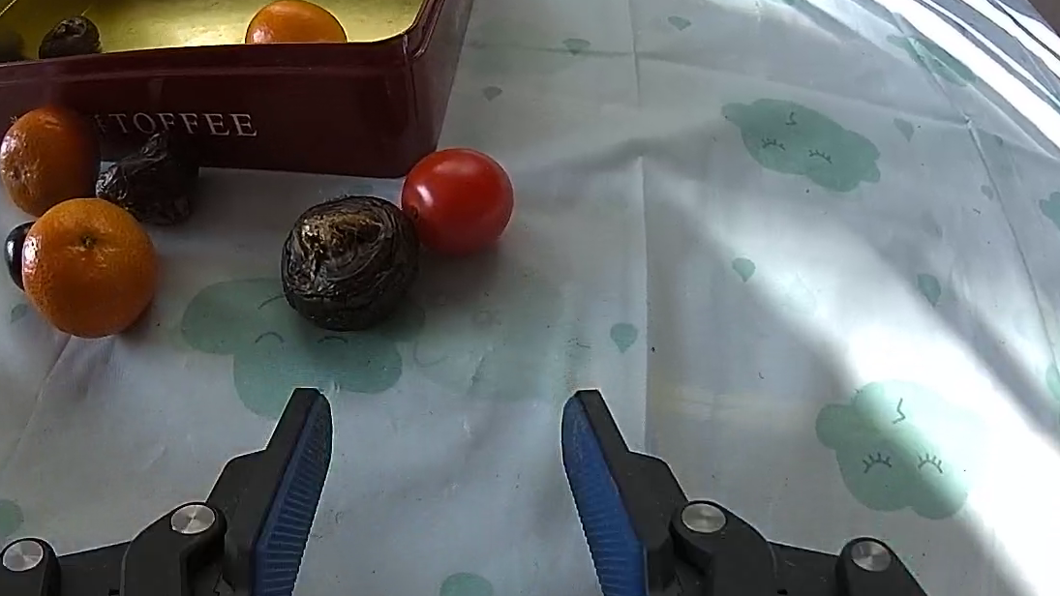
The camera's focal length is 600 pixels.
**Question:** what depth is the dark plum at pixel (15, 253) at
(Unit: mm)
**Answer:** It's roughly 155 mm from the lens.

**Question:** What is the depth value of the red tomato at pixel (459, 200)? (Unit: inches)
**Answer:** It's roughly 6.2 in from the lens.

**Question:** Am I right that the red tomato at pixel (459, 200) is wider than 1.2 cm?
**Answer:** Yes.

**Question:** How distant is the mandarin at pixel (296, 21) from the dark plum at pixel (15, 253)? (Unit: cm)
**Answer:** That's roughly 12.9 cm.

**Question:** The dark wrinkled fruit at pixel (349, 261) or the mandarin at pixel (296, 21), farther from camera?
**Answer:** The mandarin is further.

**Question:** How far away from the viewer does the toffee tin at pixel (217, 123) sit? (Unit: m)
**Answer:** About 0.184 m.

